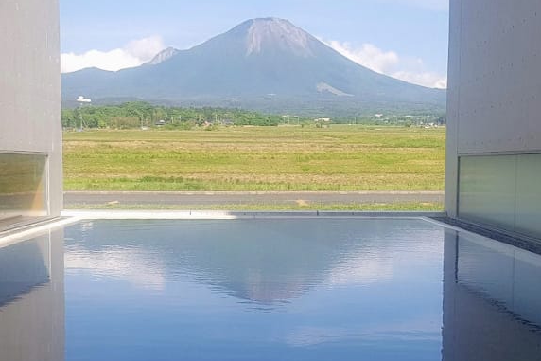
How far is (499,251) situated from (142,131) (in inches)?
2507

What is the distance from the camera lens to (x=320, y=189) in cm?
3043

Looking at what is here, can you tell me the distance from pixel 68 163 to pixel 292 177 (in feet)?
37.0

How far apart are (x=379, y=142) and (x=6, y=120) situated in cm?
4405

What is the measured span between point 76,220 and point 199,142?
121 ft

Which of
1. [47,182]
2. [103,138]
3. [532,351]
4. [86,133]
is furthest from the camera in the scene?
[86,133]

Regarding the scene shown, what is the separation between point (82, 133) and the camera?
2928 inches

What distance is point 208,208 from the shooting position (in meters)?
21.0

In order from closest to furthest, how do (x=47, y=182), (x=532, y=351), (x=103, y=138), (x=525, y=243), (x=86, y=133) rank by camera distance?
1. (x=532, y=351)
2. (x=525, y=243)
3. (x=47, y=182)
4. (x=103, y=138)
5. (x=86, y=133)

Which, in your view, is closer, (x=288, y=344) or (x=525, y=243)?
(x=288, y=344)

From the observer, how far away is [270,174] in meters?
39.4

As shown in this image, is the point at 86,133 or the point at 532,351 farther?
the point at 86,133

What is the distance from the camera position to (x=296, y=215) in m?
18.3

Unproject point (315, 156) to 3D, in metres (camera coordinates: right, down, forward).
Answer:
(2.42, -1.26, 45.79)

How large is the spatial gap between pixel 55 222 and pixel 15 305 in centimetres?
955

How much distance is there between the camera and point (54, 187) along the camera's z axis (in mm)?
18056

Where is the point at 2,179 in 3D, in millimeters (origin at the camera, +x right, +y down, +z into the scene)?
(-4900, -12, 15514)

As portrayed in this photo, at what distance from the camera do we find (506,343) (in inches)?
247

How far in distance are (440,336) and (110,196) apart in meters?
20.3

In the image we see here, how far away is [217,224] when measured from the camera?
1651 centimetres

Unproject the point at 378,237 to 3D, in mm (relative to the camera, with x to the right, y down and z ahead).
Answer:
(1814, 954, 14162)

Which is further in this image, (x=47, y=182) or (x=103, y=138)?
(x=103, y=138)

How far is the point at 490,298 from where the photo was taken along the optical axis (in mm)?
8204
